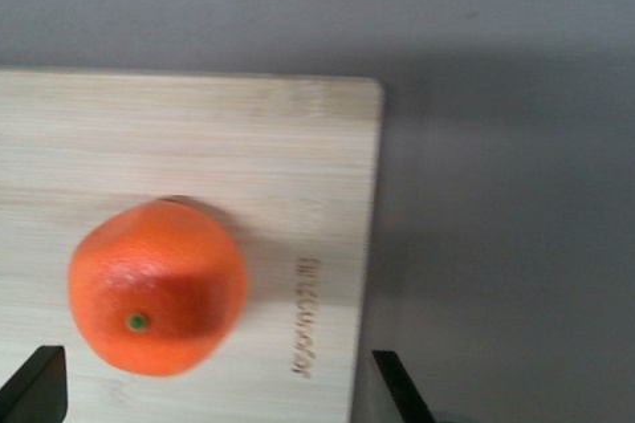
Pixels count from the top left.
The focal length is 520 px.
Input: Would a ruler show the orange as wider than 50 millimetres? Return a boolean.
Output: True
